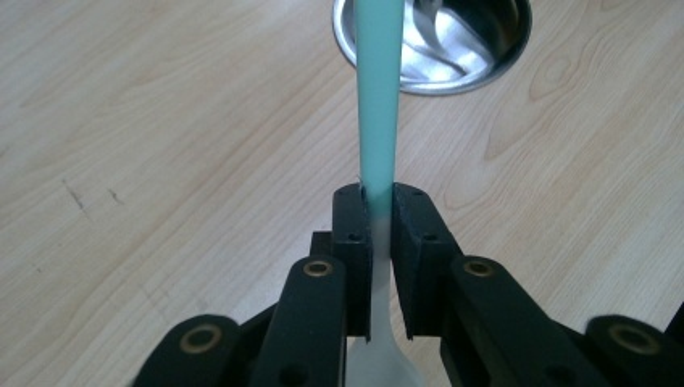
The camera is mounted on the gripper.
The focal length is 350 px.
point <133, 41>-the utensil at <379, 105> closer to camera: The utensil at <379, 105>
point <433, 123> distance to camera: 24cm
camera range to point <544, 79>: 24cm
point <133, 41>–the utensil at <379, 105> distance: 28cm
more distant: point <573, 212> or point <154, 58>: Point <154, 58>
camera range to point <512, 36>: 25cm
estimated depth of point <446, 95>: 24cm
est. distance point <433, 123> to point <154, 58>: 22cm
